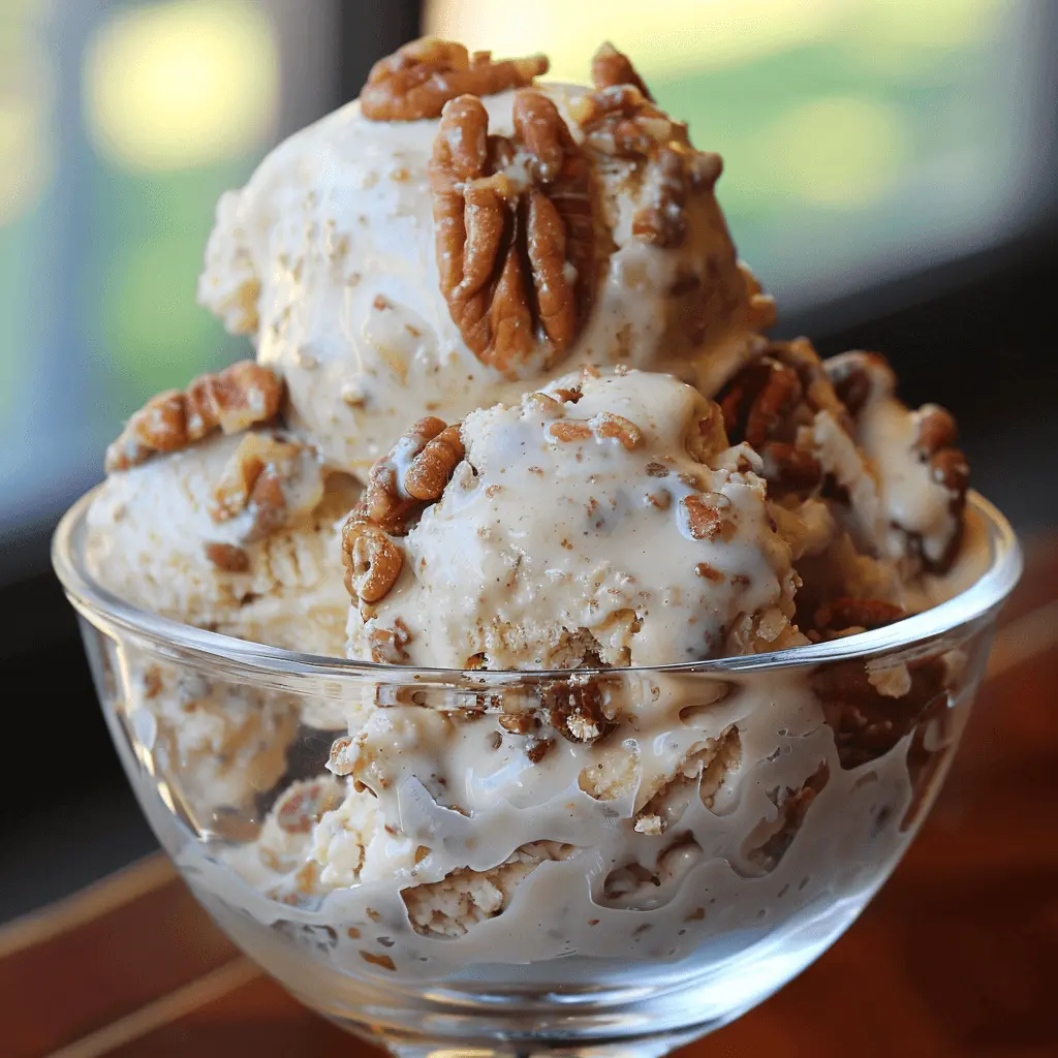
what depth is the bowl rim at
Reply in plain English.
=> Depth: 20.2 centimetres.
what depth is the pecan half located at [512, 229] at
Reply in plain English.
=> Depth: 24.5 centimetres.
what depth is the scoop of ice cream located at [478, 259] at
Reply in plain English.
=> Depth: 24.4 centimetres.
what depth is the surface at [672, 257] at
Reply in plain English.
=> Depth: 25.3 centimetres.
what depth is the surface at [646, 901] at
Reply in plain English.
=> Depth: 21.1 centimetres.
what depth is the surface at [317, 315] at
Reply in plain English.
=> Depth: 26.0 centimetres.
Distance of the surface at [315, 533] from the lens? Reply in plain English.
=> 25.8 centimetres or so.
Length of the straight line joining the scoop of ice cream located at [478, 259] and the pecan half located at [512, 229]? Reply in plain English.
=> They're about 0.5 centimetres apart.
